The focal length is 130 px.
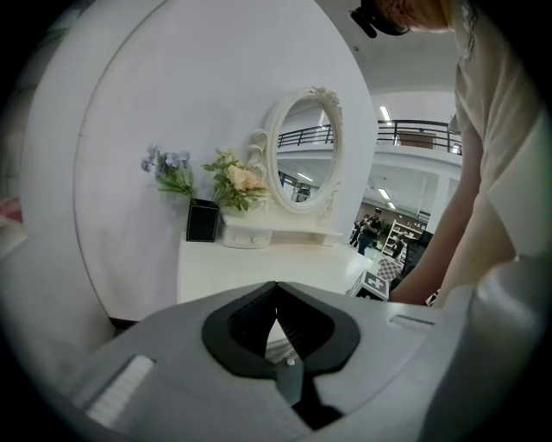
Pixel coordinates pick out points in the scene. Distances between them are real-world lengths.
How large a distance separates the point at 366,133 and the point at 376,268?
1149 mm

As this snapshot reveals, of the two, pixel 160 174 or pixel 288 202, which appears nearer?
pixel 160 174

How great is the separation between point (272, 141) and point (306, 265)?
1.643ft

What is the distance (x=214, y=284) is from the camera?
0.819 ft

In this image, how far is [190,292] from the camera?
0.206 m

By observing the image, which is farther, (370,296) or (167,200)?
(167,200)

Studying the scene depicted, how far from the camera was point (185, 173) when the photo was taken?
0.326 metres

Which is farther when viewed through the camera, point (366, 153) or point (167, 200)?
point (366, 153)

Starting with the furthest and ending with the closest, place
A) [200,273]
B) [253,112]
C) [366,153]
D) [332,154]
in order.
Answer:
1. [366,153]
2. [332,154]
3. [253,112]
4. [200,273]

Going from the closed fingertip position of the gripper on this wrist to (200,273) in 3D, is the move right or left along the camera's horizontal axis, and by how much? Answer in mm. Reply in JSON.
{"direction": "left", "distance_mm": 182}

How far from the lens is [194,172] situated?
40.4 cm

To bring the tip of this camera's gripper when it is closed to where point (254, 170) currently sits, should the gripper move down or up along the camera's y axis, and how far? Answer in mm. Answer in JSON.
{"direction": "up", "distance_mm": 240}

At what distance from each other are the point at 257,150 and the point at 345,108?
779 millimetres

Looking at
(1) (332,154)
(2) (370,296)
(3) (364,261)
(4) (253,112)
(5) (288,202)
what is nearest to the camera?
(2) (370,296)

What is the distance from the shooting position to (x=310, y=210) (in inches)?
28.91

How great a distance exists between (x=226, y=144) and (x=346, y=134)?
80.7 centimetres

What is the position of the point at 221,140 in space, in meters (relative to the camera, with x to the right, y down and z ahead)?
(-0.201, -0.290, 0.415)

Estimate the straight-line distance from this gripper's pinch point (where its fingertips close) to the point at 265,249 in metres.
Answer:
0.382

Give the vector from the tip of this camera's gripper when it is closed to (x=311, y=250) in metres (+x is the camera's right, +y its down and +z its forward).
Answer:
(0.167, 0.102, 0.506)

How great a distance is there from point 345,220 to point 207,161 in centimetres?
110.6

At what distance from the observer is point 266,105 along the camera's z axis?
1.475 feet

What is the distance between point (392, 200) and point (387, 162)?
270.7cm

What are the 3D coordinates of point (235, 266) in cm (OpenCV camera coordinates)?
(-11.1, 12.8, 33.4)

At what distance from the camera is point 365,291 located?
215 millimetres

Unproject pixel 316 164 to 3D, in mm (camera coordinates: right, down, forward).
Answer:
(240, -329, 729)

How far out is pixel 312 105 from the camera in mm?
567

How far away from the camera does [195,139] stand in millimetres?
371
